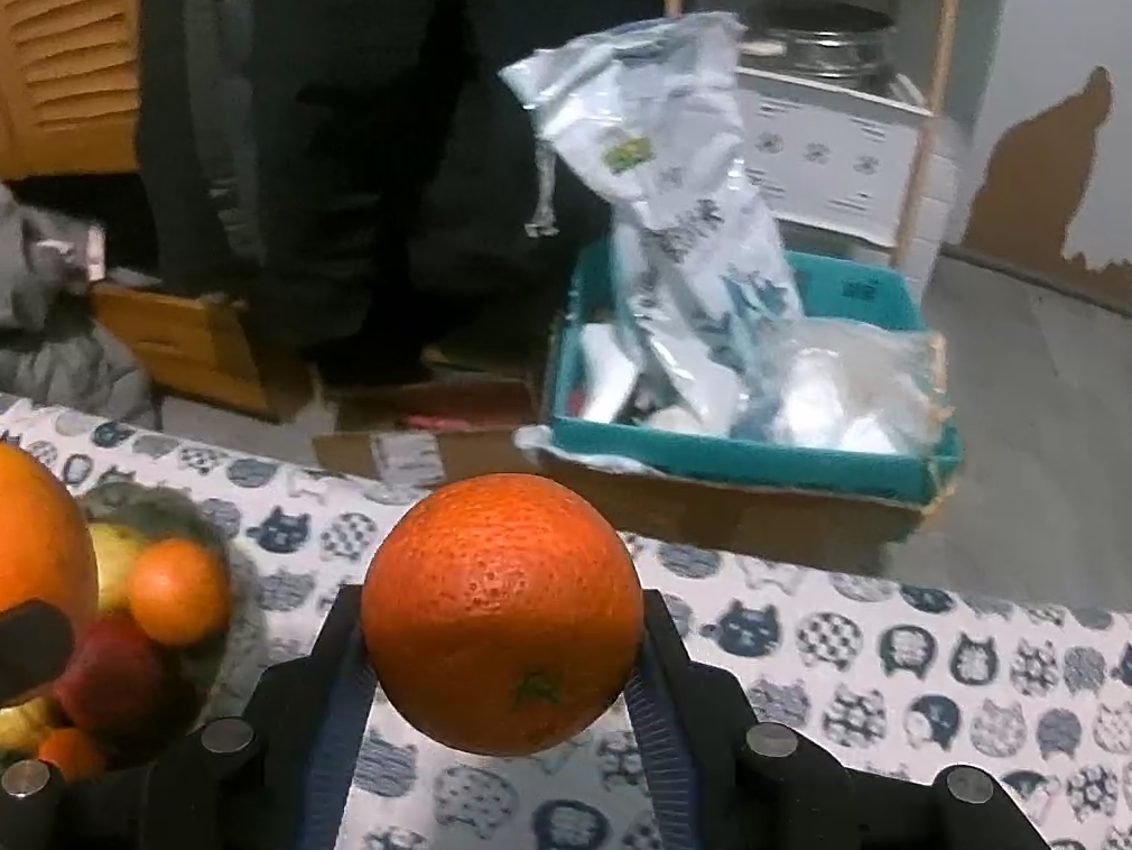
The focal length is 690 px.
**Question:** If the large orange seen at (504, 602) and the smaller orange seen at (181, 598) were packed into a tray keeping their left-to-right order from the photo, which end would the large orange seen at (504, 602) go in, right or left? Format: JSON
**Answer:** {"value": "right"}

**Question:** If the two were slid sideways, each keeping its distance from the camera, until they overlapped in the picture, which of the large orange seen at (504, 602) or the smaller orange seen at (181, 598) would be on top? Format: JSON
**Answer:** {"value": "the large orange"}

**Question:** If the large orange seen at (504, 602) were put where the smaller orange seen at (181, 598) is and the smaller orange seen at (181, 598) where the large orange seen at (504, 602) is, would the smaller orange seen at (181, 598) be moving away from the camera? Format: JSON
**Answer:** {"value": "no"}

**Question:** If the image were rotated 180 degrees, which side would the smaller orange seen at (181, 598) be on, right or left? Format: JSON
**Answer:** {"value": "right"}

